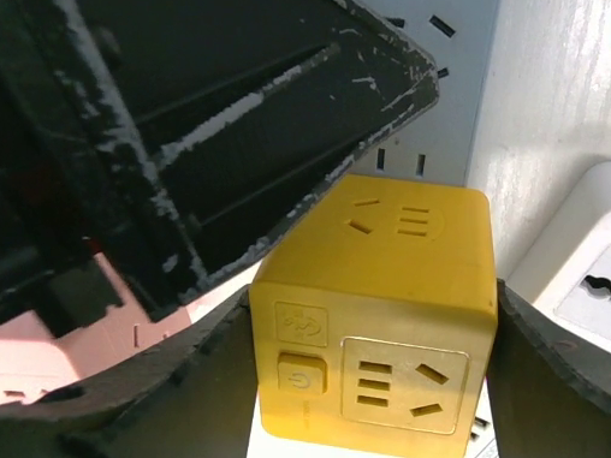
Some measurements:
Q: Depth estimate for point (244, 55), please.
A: 9.3cm.
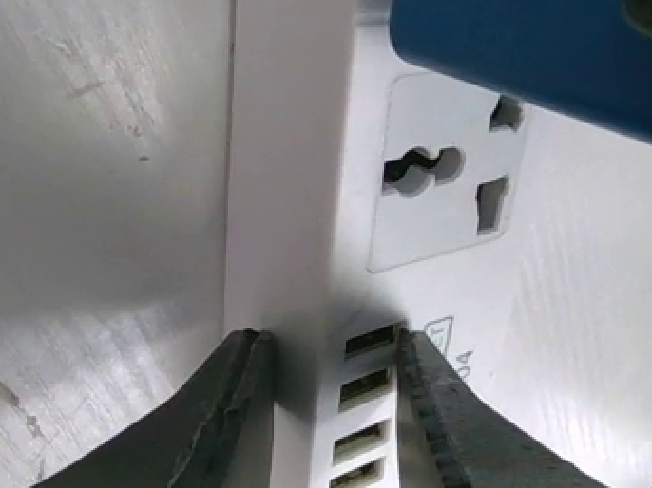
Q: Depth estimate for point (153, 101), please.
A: 14.1cm.
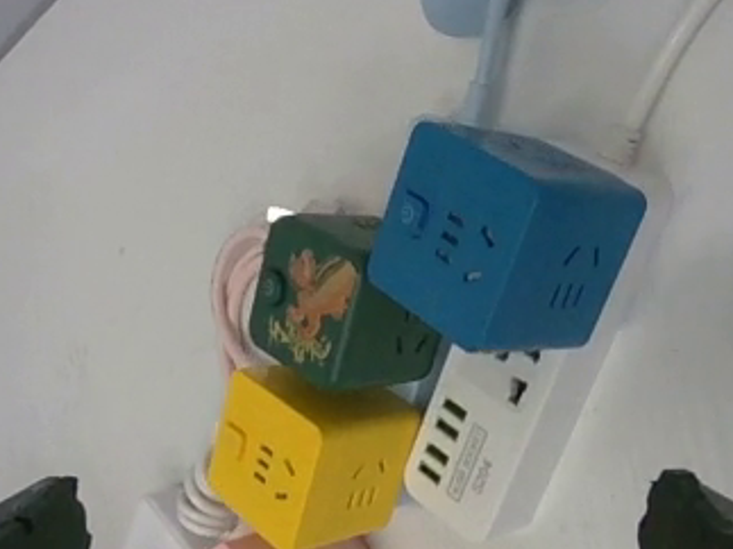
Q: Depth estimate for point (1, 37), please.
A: 71.2cm.
